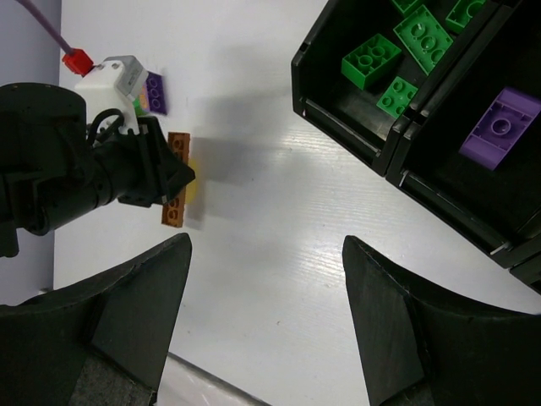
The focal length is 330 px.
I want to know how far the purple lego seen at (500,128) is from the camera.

262 millimeters.

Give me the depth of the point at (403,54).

314 millimeters.

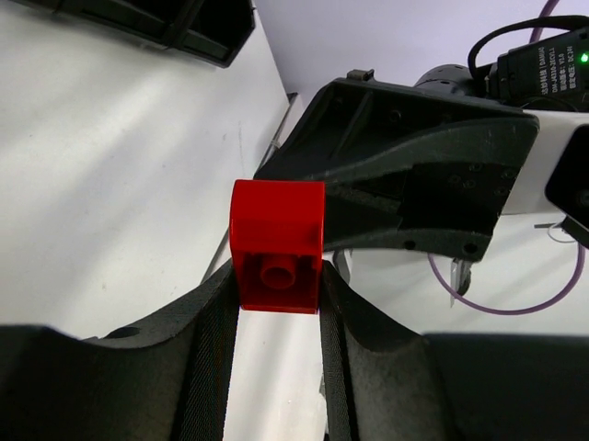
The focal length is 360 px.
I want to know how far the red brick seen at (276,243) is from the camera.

122 millimeters.

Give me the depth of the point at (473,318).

1358 millimeters.

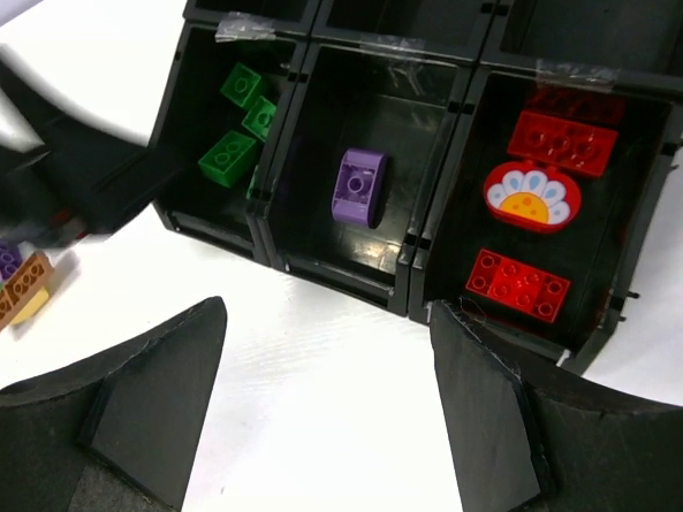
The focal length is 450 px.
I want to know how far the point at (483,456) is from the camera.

92 millimeters.

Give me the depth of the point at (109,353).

97 millimeters.

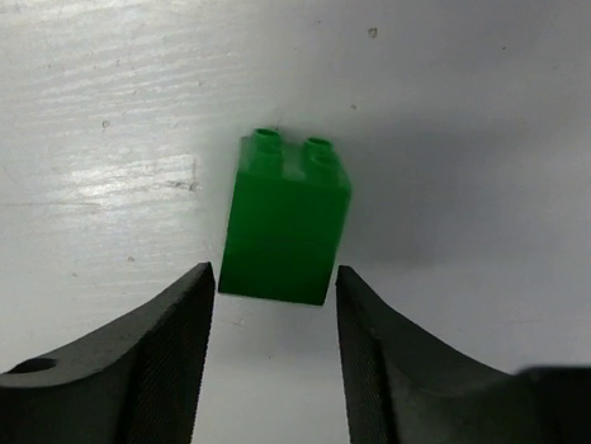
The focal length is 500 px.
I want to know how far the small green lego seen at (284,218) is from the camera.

130 millimeters.

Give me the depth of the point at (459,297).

184 millimeters.

